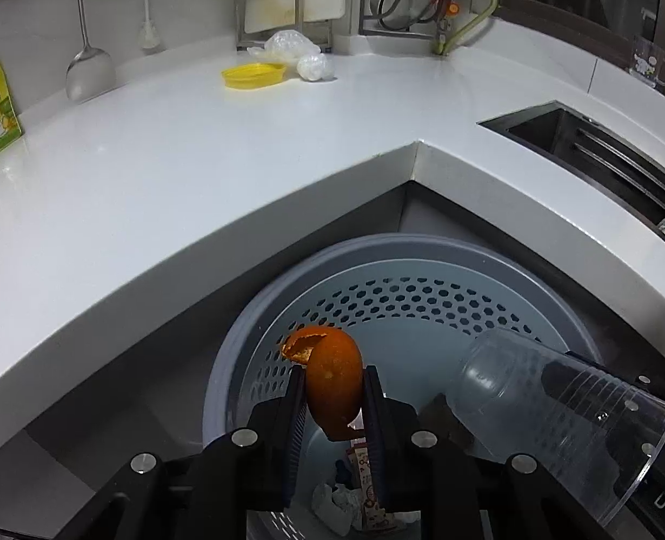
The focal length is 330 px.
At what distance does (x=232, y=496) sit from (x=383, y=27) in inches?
27.22

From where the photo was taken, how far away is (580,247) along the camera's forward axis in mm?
174

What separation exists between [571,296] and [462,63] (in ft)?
2.132

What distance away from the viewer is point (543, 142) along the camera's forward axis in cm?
43.4

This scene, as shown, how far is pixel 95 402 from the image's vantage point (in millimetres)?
141

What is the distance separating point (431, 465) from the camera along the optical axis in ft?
0.216

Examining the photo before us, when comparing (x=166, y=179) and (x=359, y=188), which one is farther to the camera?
(x=359, y=188)

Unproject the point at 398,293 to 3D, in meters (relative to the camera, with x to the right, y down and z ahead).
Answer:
(0.057, 0.020, 0.279)

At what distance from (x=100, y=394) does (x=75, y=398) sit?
0.017 meters

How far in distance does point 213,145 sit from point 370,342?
22.6 centimetres

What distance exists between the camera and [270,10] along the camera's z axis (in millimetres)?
485

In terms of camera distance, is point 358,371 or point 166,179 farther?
point 166,179

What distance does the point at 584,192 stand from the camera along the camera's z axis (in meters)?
0.206

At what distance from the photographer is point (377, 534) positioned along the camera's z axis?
280 millimetres

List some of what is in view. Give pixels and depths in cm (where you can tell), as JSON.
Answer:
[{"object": "yellow lid", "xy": [253, 75], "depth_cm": 32.0}, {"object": "orange peel", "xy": [330, 381], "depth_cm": 10.8}, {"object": "black sink", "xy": [604, 146]}, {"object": "grey perforated trash basket", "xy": [403, 302], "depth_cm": 28.8}, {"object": "white L-shaped counter", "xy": [171, 162], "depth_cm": 20.0}, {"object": "wrapper", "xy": [365, 493]}]

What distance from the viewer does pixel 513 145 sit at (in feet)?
0.825

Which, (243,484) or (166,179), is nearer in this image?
(243,484)

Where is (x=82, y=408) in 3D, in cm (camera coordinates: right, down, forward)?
(-14.0, 7.4, 13.3)
